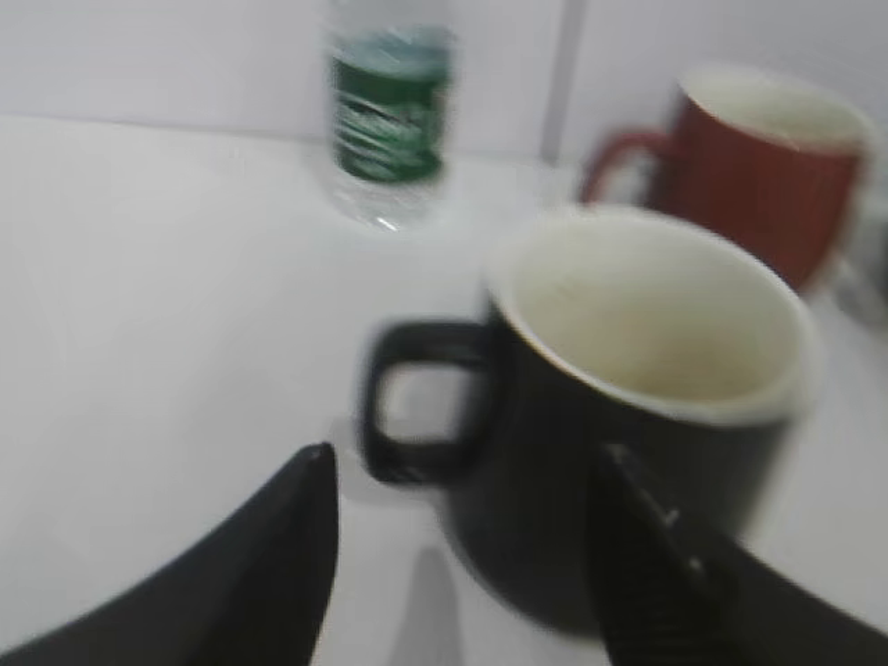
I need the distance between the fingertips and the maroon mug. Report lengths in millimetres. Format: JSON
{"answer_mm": 221}
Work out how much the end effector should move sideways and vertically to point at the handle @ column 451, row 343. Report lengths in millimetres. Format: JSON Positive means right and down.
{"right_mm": -1, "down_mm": -5}
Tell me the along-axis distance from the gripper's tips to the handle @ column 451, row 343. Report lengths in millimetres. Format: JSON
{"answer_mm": 61}
